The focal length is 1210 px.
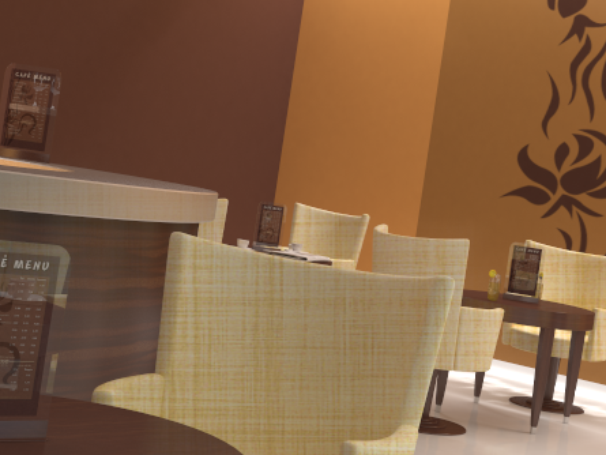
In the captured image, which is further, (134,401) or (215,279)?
(215,279)

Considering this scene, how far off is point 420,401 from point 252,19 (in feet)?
24.3

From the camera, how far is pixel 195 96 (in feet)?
31.0

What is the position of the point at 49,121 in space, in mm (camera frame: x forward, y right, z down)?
(5381, -1101, -464)

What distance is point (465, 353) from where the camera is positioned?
20.0 feet

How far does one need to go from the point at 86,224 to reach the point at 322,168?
6.58 meters

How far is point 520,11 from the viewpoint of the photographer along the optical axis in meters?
8.84

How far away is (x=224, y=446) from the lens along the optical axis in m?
2.28

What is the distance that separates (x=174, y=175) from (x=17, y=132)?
4018mm

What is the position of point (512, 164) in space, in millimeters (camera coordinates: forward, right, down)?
(8798, 1545, -466)

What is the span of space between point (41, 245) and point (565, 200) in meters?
6.79

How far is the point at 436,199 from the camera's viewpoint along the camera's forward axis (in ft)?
30.3

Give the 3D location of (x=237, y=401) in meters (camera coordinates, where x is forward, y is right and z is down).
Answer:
(3.04, -0.16, 0.43)

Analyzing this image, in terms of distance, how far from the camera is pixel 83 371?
140 inches

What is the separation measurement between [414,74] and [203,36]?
5.49 feet

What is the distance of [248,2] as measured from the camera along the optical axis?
9.77 meters

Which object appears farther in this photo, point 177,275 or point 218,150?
point 218,150

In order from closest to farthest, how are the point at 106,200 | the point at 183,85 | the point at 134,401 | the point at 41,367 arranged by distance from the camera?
the point at 41,367
the point at 134,401
the point at 106,200
the point at 183,85

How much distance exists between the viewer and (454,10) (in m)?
9.24

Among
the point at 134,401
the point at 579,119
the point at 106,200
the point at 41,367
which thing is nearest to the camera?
the point at 41,367

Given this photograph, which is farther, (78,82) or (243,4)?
(243,4)

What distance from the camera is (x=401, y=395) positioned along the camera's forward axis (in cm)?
278

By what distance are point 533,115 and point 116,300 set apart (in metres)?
5.63
